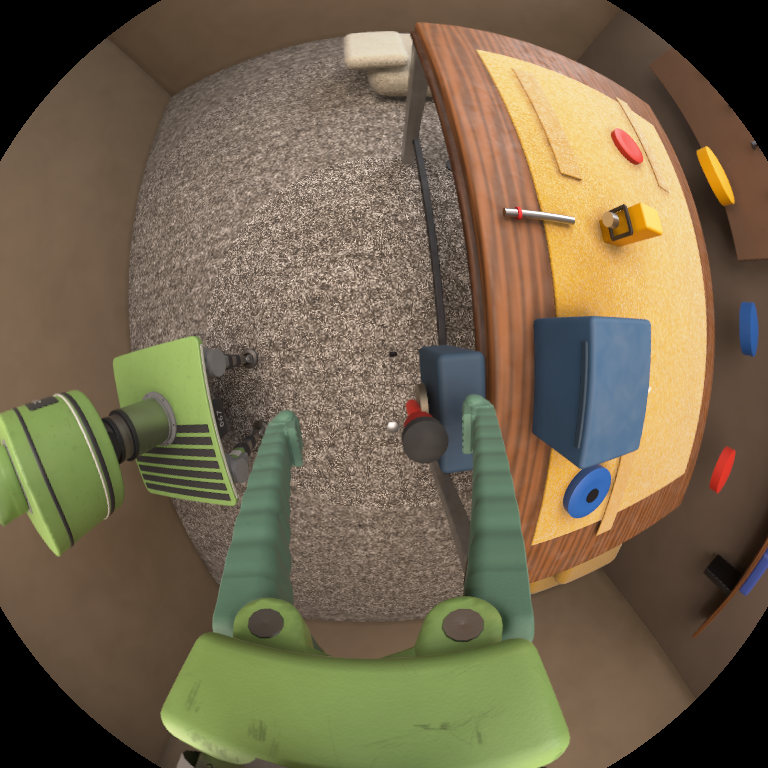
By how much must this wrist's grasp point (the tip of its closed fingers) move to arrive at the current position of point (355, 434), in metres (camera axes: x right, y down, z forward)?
(-0.132, 0.203, 1.013)

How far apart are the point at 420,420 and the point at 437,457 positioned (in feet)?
0.114

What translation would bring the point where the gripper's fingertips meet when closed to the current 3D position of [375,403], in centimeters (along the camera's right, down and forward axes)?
(-3.6, 5.3, 98.4)

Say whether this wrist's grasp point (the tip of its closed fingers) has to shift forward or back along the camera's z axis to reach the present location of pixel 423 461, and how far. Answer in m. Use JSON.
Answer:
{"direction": "back", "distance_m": 0.020}

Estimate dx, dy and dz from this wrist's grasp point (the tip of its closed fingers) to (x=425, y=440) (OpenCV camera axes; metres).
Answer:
(0.035, 0.009, -0.026)

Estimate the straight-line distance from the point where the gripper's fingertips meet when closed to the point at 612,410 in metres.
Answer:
0.301

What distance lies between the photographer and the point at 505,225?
355 millimetres

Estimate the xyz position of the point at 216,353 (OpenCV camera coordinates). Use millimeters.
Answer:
(-545, -99, 749)

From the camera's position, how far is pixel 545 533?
460 millimetres

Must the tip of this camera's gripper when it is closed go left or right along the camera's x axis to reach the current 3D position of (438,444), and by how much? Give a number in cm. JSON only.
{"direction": "right", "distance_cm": 4.6}

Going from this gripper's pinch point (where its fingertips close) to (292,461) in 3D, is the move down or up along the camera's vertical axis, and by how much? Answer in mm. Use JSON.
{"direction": "down", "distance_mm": 24}

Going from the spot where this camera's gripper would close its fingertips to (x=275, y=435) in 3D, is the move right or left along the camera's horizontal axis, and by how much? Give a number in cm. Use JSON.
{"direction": "left", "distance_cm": 7.6}

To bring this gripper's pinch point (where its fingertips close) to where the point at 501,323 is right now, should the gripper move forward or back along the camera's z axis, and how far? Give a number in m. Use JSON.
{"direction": "forward", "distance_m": 0.155}

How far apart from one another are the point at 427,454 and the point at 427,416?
3.1 centimetres

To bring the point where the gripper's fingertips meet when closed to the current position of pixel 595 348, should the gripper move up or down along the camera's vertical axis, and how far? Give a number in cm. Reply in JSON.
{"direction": "up", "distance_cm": 7.7}

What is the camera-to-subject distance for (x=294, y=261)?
109.2 centimetres

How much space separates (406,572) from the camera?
1.430m

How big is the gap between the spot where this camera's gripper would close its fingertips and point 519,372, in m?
0.287

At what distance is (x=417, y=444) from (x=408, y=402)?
0.360ft

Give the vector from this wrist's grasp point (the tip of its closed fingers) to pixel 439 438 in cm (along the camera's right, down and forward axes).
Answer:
(4.7, 0.7, -2.6)
